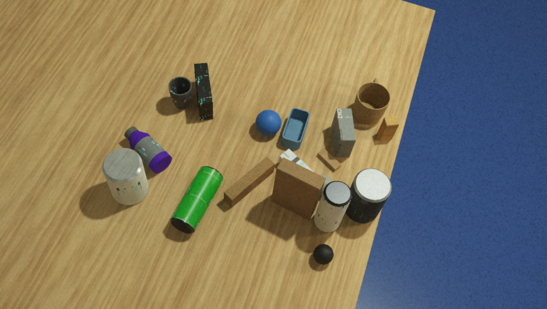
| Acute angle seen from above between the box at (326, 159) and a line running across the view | 48° |
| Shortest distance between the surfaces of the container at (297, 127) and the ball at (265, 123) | 0.009 meters |
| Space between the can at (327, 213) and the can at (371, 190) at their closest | 0.017 meters |
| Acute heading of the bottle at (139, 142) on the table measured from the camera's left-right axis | 45° |
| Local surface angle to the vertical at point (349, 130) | 90° |
